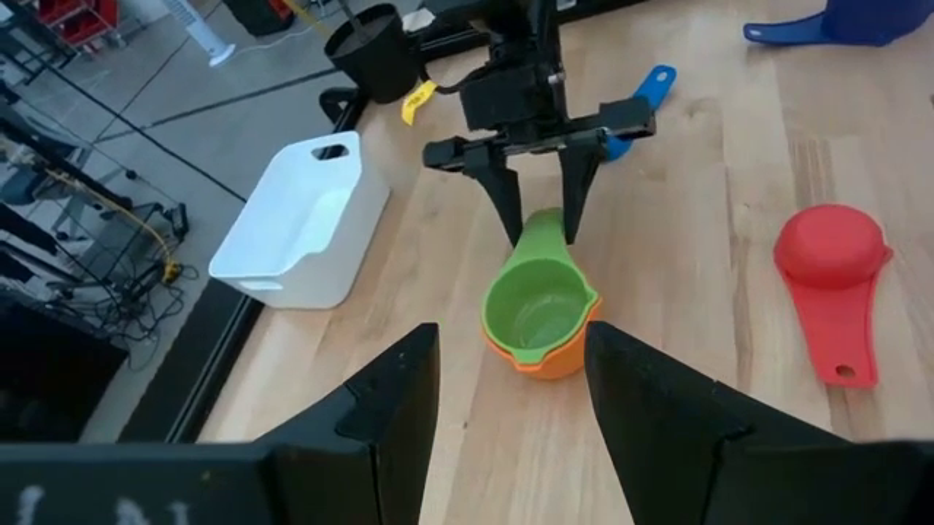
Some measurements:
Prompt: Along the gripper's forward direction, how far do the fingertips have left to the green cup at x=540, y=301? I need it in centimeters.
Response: Roughly 24.1 cm.

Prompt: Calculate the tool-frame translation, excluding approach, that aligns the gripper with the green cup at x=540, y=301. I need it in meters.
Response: Shift 0.043 m right and 0.095 m down.

